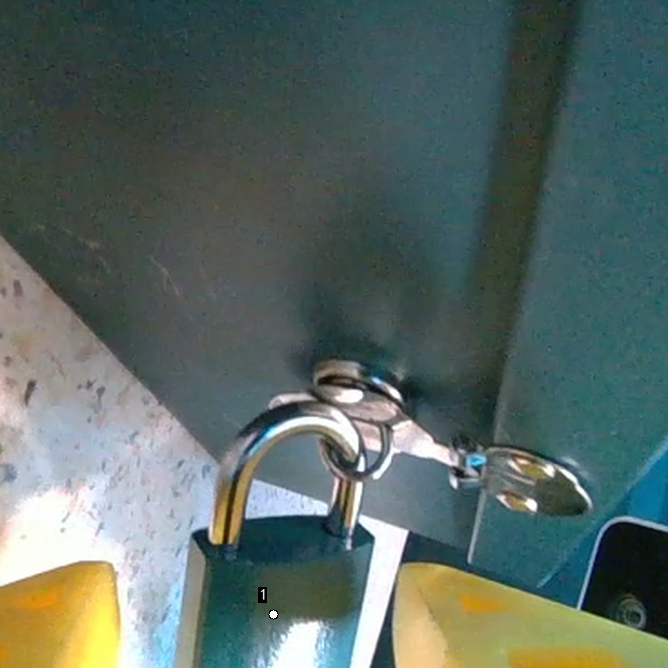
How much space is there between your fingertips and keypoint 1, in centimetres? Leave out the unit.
0.6
